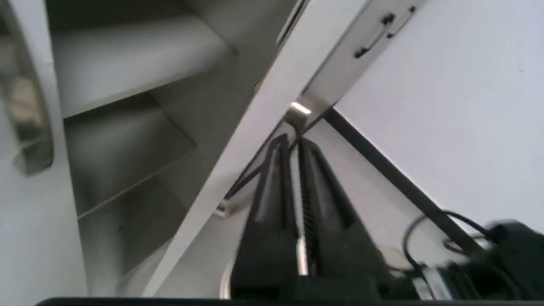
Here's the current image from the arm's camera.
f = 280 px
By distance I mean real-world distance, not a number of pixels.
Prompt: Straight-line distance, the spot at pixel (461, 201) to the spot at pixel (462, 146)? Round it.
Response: 9 inches

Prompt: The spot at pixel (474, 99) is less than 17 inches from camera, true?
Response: no

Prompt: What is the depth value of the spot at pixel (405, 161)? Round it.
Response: 44 inches

